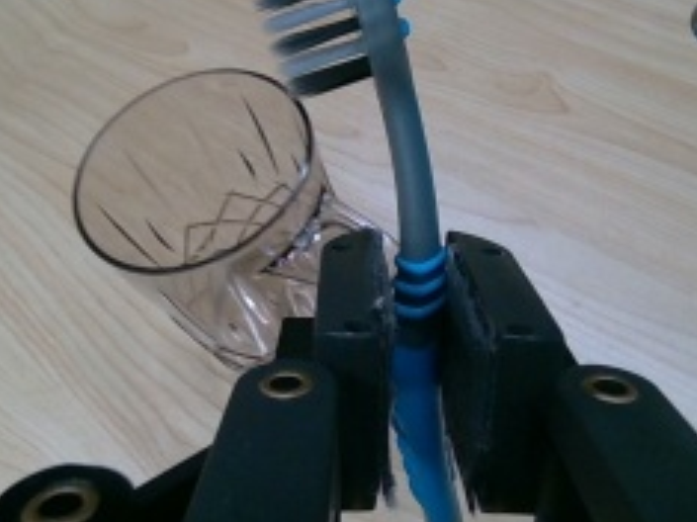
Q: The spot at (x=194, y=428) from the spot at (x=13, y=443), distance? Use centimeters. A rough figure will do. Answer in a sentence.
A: The straight-line distance between the spot at (x=194, y=428) and the spot at (x=13, y=443) is 8 cm.
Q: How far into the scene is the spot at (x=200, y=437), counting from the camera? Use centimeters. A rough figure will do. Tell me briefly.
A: The spot at (x=200, y=437) sits 26 cm from the camera.
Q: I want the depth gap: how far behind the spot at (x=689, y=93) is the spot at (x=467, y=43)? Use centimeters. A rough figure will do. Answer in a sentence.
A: Measured from the camera, the spot at (x=467, y=43) sits behind the spot at (x=689, y=93) by 4 cm.
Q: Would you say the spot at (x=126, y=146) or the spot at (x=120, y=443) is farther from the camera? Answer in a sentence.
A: Checking the spot at (x=126, y=146) against the spot at (x=120, y=443), the farther from the camera turns out to be the spot at (x=120, y=443).
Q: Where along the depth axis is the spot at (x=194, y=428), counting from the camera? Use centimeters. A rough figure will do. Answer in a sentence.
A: By my estimate, the spot at (x=194, y=428) is 26 cm from the camera.
